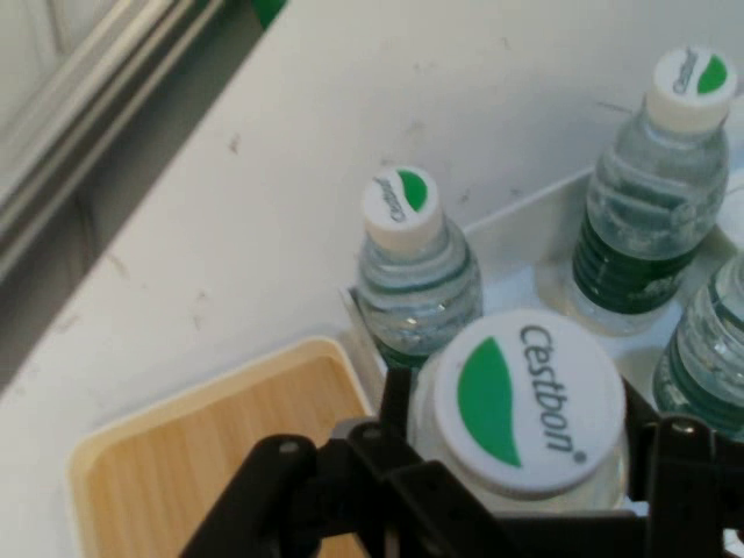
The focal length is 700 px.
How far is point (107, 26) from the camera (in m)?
0.67
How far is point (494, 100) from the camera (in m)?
0.54
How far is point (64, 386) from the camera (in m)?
0.48
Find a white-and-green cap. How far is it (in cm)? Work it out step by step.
Position in the image: (508, 401)
Edge pixels: (460, 333), (595, 469)
Size in the image = sqrt((595 - 460)^2 + (469 - 333)^2) = 192 px
Physical size: about 4.0 cm
Distance from the camera = focal length * physical size / size in the image = 700 * 4.0 / 192 = 14.6 cm
